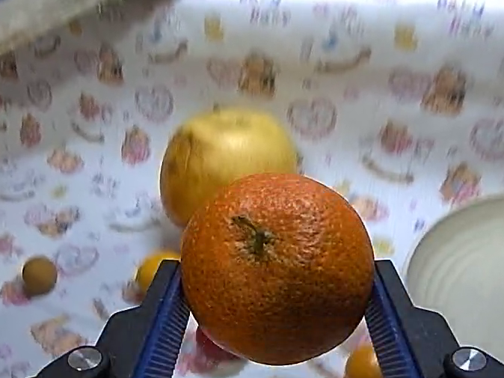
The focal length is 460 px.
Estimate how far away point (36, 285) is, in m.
0.251
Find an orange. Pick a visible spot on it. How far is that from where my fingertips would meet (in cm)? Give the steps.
Where the fingertips would meet: at (280, 278), depth ≈ 12.9 cm
Orange: at (274, 256), depth ≈ 9.7 cm
Ahead = object depth - fingertip depth = 9.7 - 12.9 = -3.2 cm
Right of the fingertips ≈ -0.2 cm
Down from the fingertips ≈ -1.4 cm
Total distance = √(ahead² + right² + down²) = √((-3.2)² + (-0.2)² + (-1.4)²) = 3.5 cm
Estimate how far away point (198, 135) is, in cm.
26.8
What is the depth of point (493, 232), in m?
0.270
